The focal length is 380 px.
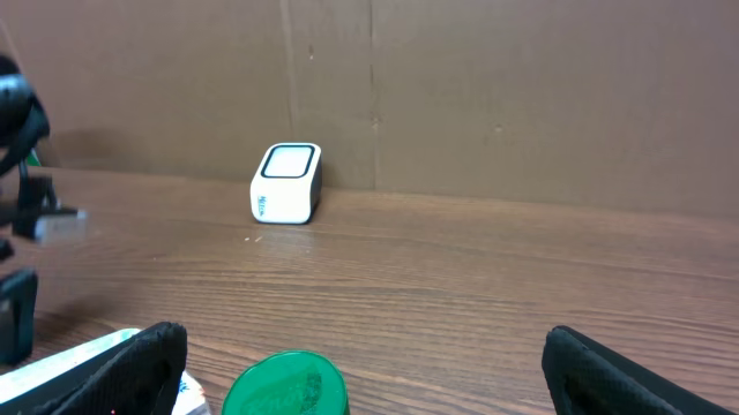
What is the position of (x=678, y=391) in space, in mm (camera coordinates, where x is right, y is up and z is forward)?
(52, -31, 62)

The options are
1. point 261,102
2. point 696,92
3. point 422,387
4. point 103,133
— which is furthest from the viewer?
point 103,133

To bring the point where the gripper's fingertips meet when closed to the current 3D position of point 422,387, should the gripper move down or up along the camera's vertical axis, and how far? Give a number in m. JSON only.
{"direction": "down", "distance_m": 0.109}

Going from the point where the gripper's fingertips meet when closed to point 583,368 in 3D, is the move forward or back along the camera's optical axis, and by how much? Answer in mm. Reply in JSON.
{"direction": "back", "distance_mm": 17}

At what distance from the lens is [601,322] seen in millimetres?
352

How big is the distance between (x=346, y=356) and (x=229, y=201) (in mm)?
404

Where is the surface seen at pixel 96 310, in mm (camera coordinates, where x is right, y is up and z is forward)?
(-283, -110, 390)

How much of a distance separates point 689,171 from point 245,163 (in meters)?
0.71

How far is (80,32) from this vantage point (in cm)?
70.1

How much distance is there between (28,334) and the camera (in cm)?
30.2

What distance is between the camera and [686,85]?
1.558 feet

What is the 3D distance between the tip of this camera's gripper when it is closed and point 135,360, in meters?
0.05

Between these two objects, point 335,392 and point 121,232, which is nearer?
point 335,392

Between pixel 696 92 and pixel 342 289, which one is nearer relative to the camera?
pixel 342 289

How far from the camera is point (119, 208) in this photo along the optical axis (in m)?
0.63

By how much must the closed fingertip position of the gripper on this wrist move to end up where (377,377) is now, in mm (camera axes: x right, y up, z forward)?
(9, -106, 210)

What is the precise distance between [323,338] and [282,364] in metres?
0.14

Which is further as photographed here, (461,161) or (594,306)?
(461,161)

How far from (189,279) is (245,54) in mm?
389

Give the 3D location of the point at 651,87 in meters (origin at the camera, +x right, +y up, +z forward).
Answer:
(0.374, 0.156, 0.486)

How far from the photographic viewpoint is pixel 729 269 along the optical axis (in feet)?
1.38

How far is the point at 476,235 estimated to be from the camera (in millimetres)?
504

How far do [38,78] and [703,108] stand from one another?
3.836 feet

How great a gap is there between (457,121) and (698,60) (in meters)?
0.30

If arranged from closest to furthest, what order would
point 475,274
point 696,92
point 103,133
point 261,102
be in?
point 475,274
point 696,92
point 261,102
point 103,133

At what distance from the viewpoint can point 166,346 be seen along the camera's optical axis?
0.287 feet

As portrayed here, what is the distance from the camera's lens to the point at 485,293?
1.299 ft
